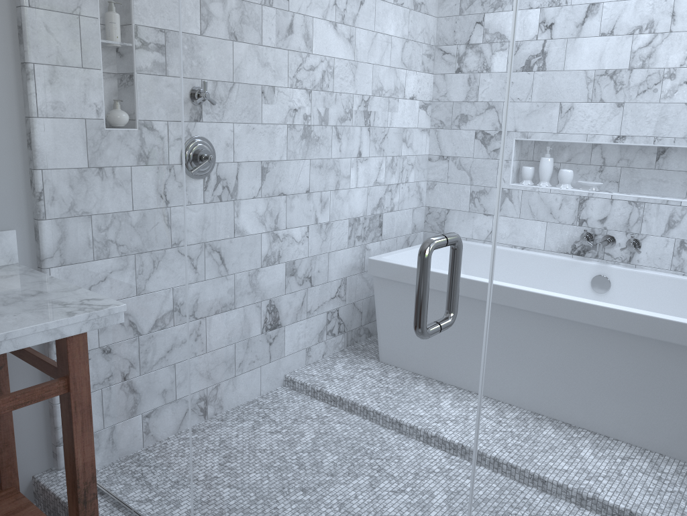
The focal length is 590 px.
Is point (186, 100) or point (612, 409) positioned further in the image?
point (186, 100)

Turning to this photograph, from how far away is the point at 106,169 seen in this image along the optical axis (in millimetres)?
4130

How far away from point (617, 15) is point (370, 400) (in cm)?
370

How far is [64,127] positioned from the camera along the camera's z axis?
426cm

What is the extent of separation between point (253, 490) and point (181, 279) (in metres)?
1.45

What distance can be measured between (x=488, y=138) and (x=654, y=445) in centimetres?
267

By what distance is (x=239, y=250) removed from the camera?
13.2 ft

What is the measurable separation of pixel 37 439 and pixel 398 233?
3250 mm

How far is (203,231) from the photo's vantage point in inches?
158

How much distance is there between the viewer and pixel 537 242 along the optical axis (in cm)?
470

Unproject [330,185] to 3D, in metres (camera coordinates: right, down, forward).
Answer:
(-0.10, -0.55, 4.51)

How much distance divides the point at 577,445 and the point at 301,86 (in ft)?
10.3

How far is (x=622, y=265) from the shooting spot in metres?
4.48

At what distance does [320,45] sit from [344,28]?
0.95ft

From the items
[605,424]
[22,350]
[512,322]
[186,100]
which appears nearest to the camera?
[22,350]

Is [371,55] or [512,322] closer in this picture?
[512,322]

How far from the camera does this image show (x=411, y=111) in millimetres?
5112

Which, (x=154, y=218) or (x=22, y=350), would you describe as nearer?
(x=22, y=350)

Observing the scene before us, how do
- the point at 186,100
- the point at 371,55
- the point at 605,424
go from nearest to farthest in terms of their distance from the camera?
the point at 605,424 < the point at 186,100 < the point at 371,55

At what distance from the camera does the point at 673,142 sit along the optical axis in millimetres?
4551

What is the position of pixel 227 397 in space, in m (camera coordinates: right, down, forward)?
(-0.74, 0.88, 3.76)

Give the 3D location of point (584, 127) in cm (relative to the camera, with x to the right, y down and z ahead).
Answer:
(194, -105, 479)

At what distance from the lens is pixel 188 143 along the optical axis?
13.7 feet
